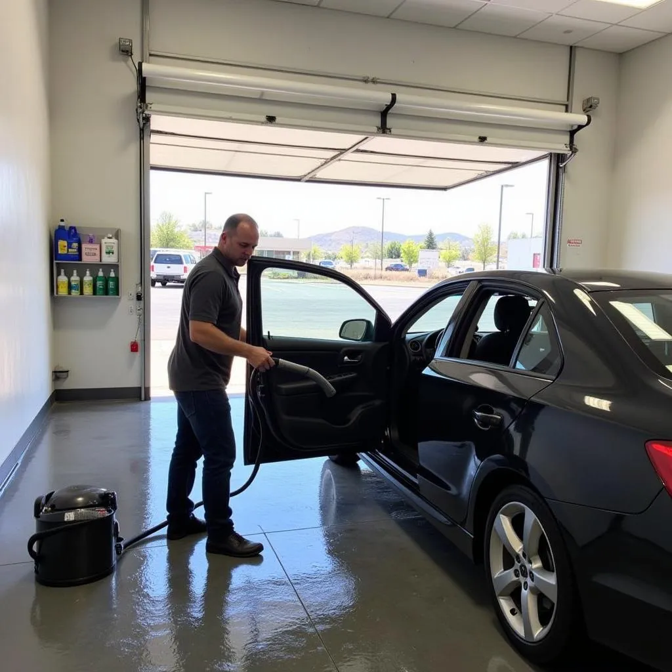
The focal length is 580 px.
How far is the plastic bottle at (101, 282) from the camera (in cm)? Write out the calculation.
Edges: (100, 268), (100, 296)
Physical size ~ 28.6 cm
Size in pixels = 296 - 268 = 28 px
Depth = focal length * physical size / size in pixels = 580 * 28.6 / 28 = 592.4 cm
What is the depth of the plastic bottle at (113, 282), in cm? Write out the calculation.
Edges: (113, 269), (112, 296)
Physical size ~ 28.5 cm
Size in pixels = sqrt((113 - 112)**2 + (296 - 269)**2) = 27 px
Depth = focal length * physical size / size in pixels = 580 * 28.5 / 27 = 612.2 cm
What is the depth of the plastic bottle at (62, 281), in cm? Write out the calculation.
Edges: (62, 269), (62, 296)
Physical size ~ 27.3 cm
Size in pixels = 296 - 269 = 27 px
Depth = focal length * physical size / size in pixels = 580 * 27.3 / 27 = 586.4 cm
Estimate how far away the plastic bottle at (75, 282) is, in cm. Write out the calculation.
Edges: (75, 269), (75, 295)
Physical size ~ 26.8 cm
Size in pixels = 295 - 269 = 26 px
Depth = focal length * physical size / size in pixels = 580 * 26.8 / 26 = 597.8 cm
